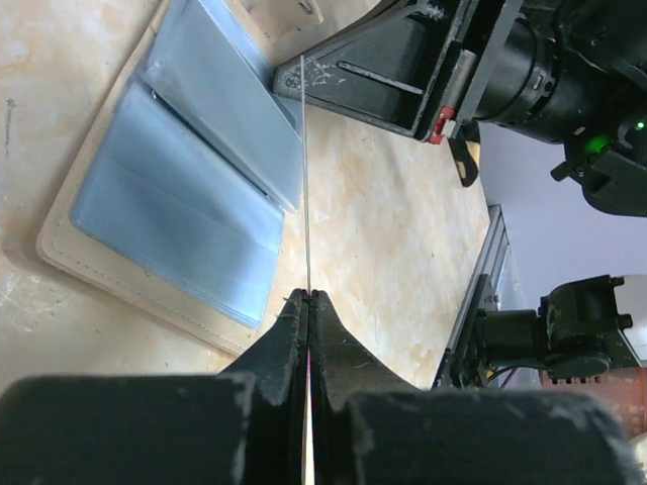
Give me the range from the camera to the surface at (486, 244). No need to be exact. Tell me briefly. The surface at (486, 244) sits about 64 centimeters away.
what is distance of the surface at (186, 80) to the camera
No need to be exact. Tell me briefly. It's 17 centimeters away.
Looking at this photo, what's the depth of the surface at (644, 243)? No need to be exact. Tell me briefly. The surface at (644, 243) sits about 70 centimeters away.
Is the surface at (56, 33) more remote from the camera than the surface at (597, 118)? (yes/no) no
